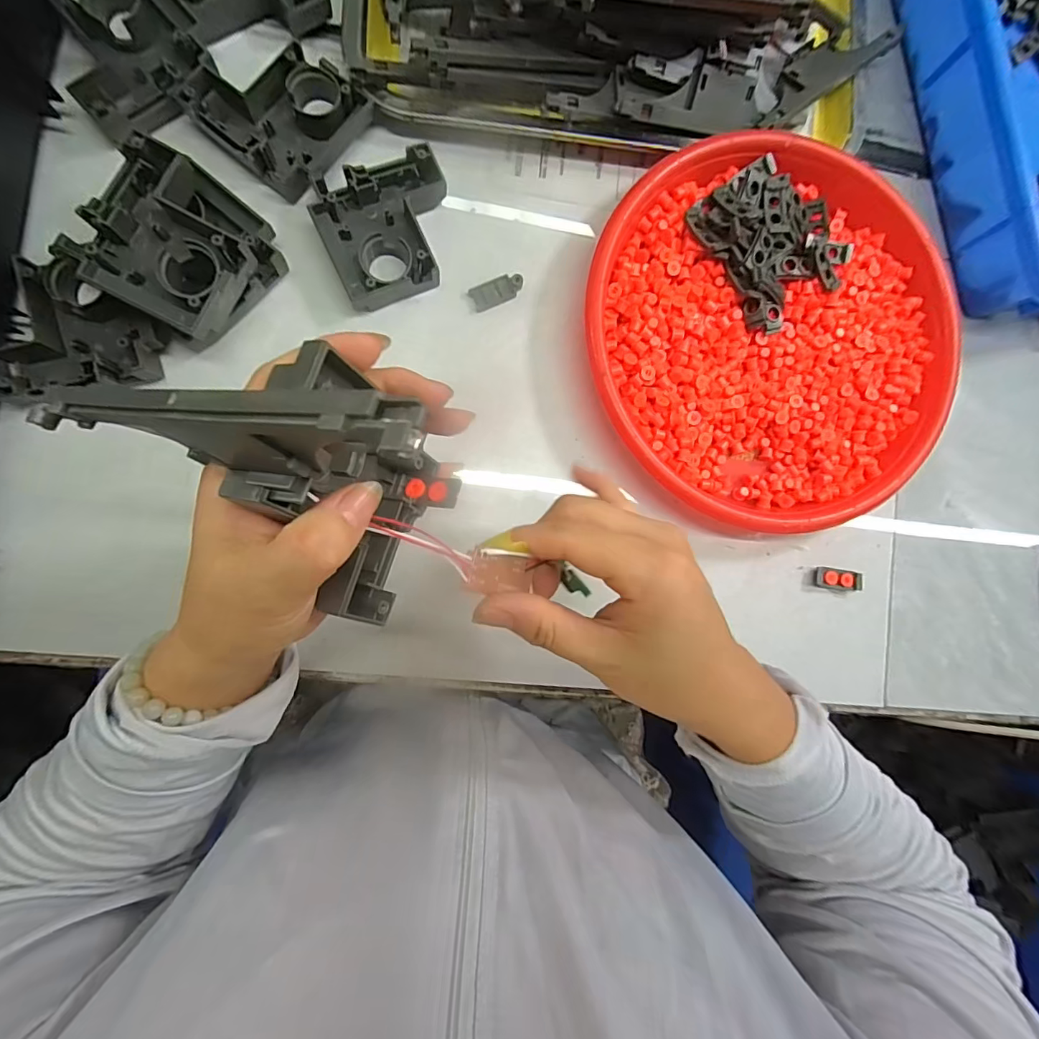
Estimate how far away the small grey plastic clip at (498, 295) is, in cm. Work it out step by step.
Opposite edges: (471, 303), (523, 280)
True size ≈ 3.7 cm
Size in pixels = √((523 − 471)² + (303 − 280)²) = 57 px
Focal length ≈ 480 px
Depth = focal length × true size ÷ size in pixels = 480 × 3.7 ÷ 57 = 31.2 cm
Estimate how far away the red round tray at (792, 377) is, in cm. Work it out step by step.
Opposite edges: (767, 130), (767, 534)
True size ≈ 27.1 cm
Size in pixels = 534 − 130 = 404 px
Depth = focal length × true size ÷ size in pixels = 480 × 27.1 ÷ 404 = 32.2 cm
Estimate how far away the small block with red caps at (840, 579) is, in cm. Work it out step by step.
Opposite edges: (812, 576), (862, 583)
True size ≈ 3.6 cm
Size in pixels = √((862 − 812)² + (583 − 576)²) = 50 px
Depth = focal length × true size ÷ size in pixels = 480 × 3.6 ÷ 50 = 34.6 cm
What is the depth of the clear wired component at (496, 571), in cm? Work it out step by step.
Opposite edges: (468, 570), (533, 570)
True size ≈ 2.6 cm
Size in pixels = 533 − 468 = 65 px
Depth = focal length × true size ÷ size in pixels = 480 × 2.6 ÷ 65 = 19.2 cm
